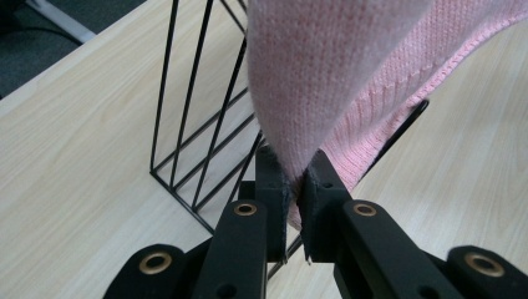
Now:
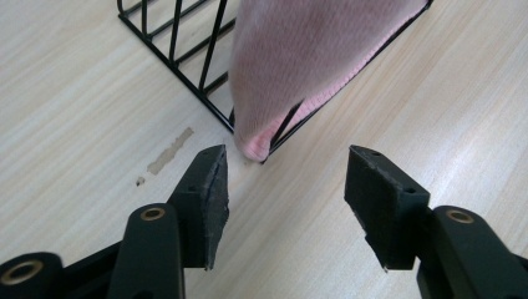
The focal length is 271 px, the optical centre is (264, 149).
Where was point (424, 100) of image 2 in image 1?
hidden
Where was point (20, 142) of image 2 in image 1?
[82, 285]
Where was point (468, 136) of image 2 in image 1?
hidden
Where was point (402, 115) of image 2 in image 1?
hidden
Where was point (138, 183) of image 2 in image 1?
out of view
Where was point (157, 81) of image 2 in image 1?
[182, 224]
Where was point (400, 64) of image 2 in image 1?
[357, 193]
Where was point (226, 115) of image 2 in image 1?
hidden
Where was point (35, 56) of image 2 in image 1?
[88, 210]
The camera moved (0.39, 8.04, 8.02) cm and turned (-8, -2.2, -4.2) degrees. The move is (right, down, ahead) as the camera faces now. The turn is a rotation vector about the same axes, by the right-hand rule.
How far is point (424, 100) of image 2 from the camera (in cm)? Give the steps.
In image 1: hidden, so can't triangulate
Depth ~ 19.9 cm
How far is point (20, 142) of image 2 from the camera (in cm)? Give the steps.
In image 1: (82, 285)
Lens distortion: small
Without the rotation = (82, 285) rotated by (8, 2.2, 4.2) degrees = (98, 226)
Disparity in y = 226 - 142 = 84 px
Pixels from centre = 226 - 149 = 77 px
Depth = (focal length * move down - pixels from centre * move ahead) / disparity = (271 * 8.04 - 77 * 8.02) / 84 = (2178.84 - 617.54) / 84 = 1561.3 / 84 = 18.6 cm
